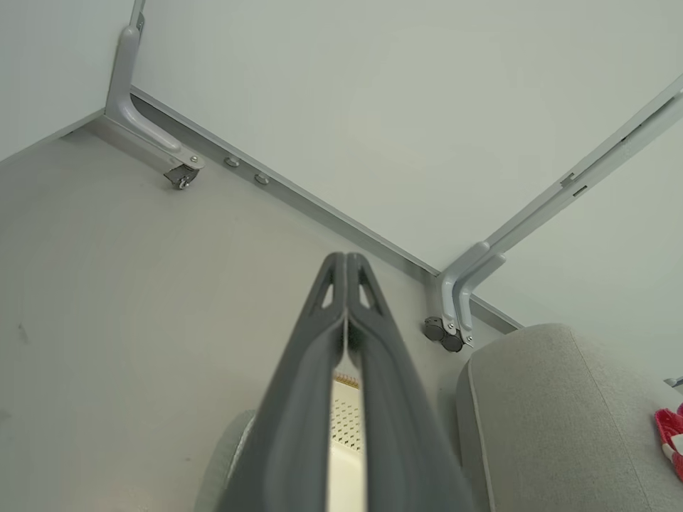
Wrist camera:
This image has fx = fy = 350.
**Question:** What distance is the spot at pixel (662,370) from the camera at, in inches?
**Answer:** 48.3

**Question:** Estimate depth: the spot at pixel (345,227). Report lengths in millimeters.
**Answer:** 1013

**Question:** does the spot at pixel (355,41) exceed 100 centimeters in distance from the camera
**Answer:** no

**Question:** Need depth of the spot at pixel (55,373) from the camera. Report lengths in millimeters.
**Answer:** 444

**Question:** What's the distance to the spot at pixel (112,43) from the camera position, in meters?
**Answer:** 0.560

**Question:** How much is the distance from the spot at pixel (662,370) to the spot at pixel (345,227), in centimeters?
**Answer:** 125.6

